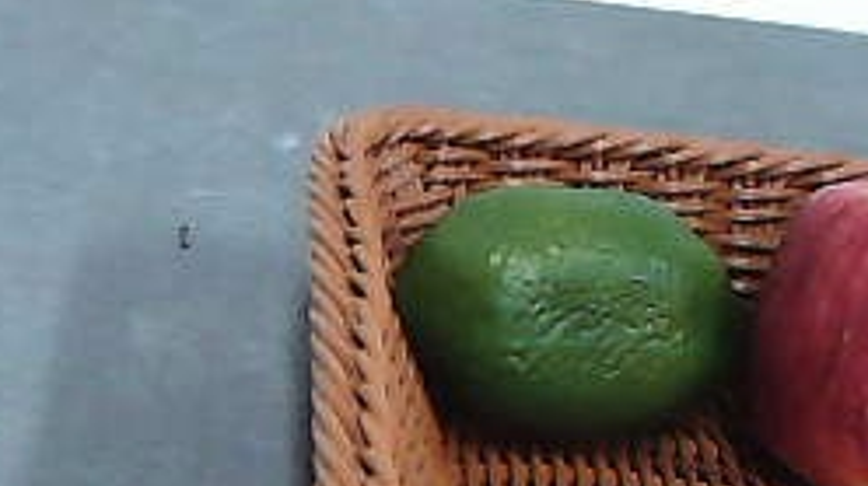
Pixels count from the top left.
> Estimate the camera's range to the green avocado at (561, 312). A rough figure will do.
~34 cm
